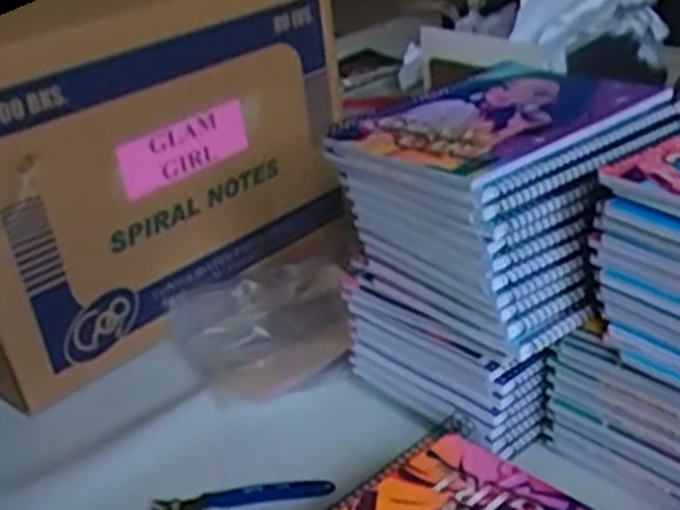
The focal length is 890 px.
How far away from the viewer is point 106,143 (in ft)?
2.39

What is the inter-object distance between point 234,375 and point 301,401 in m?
0.15

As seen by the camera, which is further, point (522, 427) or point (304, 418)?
point (304, 418)

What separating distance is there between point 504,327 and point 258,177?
389 mm

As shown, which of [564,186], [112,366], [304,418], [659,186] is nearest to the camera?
[659,186]

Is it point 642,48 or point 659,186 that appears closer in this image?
point 659,186

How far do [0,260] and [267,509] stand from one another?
0.938 ft

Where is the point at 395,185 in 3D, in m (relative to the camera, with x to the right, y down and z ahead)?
(0.037, -0.047, 0.598)

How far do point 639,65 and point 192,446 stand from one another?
951 mm

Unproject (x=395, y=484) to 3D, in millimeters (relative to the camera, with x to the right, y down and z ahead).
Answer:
(32, 134, 519)

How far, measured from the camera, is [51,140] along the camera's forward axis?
689 millimetres

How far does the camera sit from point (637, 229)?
1.644ft

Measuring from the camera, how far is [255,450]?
0.69 metres

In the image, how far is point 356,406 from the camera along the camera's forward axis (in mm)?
723

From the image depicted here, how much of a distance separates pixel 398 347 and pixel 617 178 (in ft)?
0.79

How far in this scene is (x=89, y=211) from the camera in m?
0.73

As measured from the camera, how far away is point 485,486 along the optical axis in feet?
1.68

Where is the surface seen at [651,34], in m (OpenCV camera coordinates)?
(0.466, -0.329, 1.316)

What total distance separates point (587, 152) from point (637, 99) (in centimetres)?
7.5

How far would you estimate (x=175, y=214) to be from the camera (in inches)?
31.81

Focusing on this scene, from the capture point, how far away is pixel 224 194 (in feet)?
2.79

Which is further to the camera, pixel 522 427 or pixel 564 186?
pixel 522 427

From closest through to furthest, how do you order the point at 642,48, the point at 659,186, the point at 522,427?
the point at 659,186, the point at 522,427, the point at 642,48
